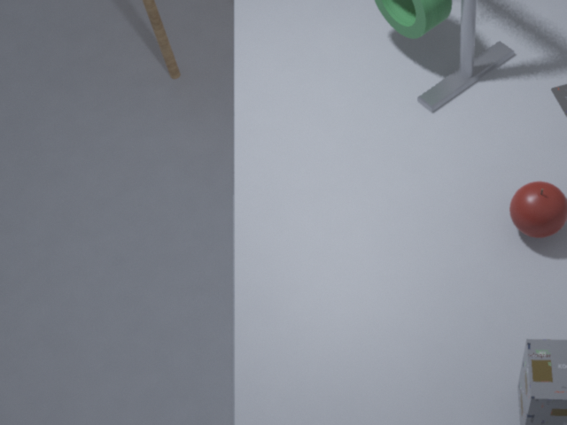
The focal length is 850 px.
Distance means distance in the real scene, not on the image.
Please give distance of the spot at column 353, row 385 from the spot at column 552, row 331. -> 0.241 m
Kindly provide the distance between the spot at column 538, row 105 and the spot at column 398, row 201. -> 0.250 m
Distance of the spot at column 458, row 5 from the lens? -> 1.318 m
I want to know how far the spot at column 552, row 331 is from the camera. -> 0.989 m
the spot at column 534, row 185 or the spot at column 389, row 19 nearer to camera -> the spot at column 534, row 185
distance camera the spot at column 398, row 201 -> 1.126 m
